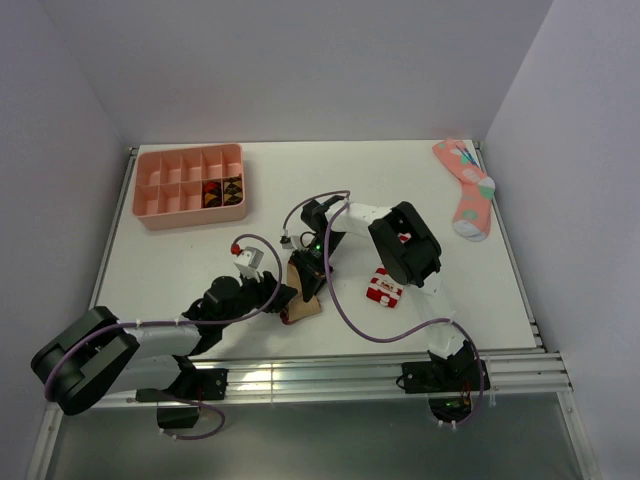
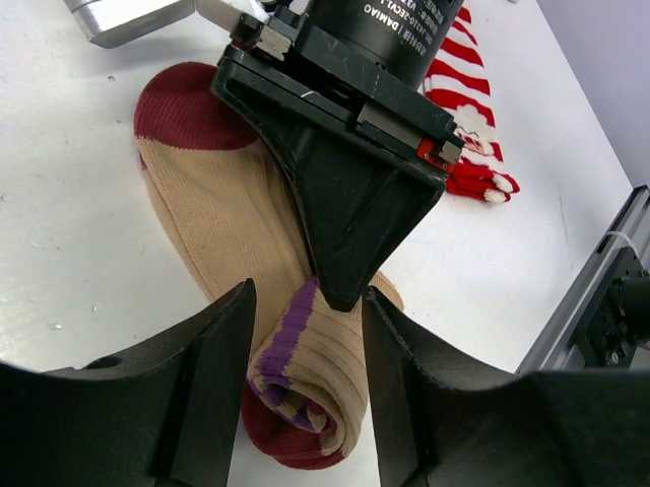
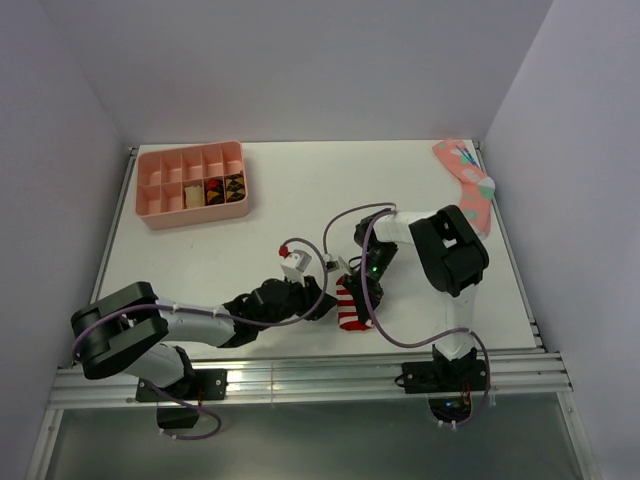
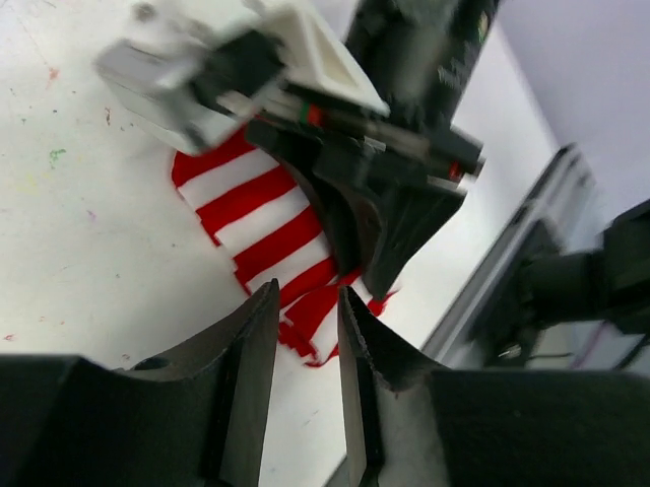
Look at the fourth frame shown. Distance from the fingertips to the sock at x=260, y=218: 0.08 m.
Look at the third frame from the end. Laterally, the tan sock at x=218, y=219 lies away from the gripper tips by 0.04 m left.
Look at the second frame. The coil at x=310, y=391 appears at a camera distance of 0.16 m.
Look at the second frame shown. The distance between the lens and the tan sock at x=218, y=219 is 0.19 m.
